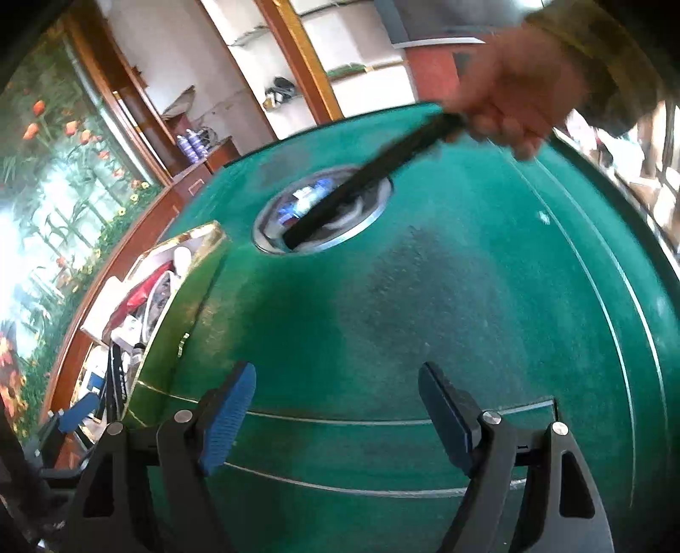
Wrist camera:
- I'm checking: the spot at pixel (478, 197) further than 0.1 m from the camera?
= yes
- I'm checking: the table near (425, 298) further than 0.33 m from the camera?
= no
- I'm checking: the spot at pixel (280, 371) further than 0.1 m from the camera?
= yes
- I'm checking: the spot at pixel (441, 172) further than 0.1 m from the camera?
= yes
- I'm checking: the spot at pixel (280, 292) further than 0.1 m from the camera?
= yes
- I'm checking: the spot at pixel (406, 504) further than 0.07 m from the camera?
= yes
